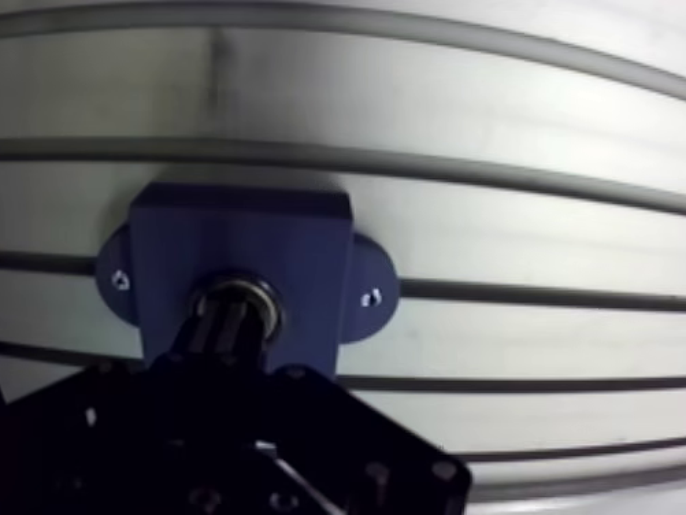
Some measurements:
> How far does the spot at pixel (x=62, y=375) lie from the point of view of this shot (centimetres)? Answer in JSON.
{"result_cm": 22.5}
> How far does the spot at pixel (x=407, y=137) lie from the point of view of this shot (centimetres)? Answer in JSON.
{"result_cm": 18.3}
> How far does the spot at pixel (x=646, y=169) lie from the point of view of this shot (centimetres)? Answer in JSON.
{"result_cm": 19.0}
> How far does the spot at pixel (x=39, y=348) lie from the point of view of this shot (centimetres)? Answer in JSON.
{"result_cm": 22.5}
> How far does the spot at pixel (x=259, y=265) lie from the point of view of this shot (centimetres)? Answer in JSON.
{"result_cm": 17.6}
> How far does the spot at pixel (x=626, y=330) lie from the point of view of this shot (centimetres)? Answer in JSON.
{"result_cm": 22.6}
